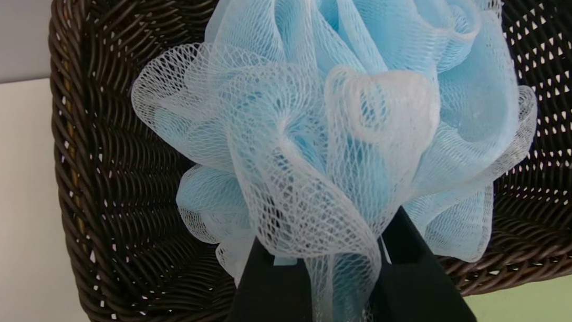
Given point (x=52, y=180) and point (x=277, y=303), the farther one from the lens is point (x=52, y=180).
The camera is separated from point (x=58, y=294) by 25.3cm.
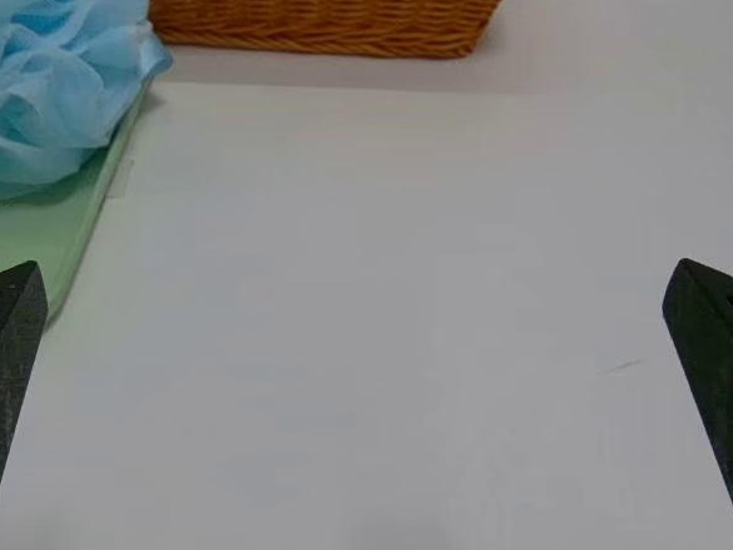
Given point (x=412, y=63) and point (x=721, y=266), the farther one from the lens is point (x=412, y=63).
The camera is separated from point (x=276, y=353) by 27.5cm.
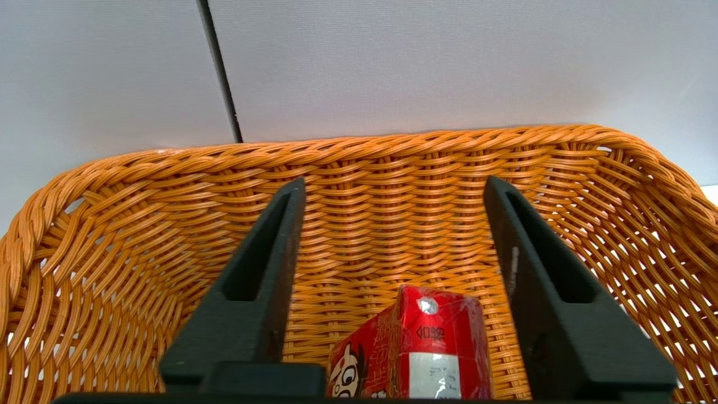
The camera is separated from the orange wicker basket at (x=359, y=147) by 17.2cm.
